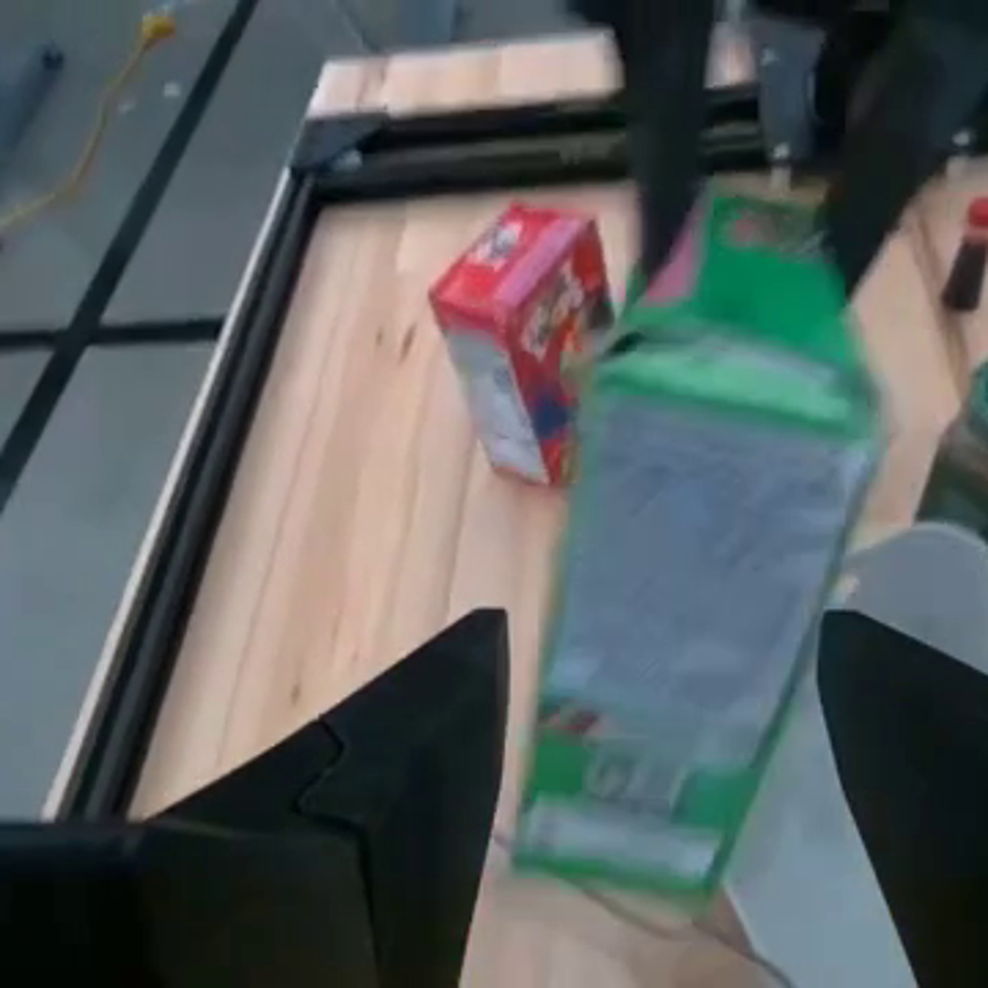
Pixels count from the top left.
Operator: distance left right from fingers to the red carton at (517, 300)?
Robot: left 4 centimeters
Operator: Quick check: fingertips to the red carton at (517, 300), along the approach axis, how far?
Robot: 27 centimeters
